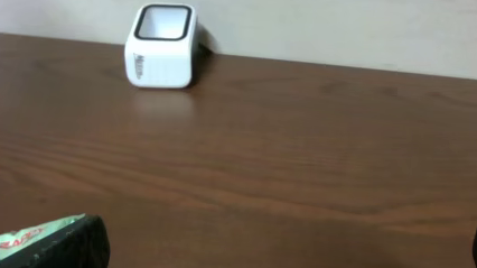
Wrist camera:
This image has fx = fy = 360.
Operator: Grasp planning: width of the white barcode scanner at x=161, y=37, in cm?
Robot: 8.8
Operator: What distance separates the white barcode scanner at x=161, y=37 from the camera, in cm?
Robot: 48.7
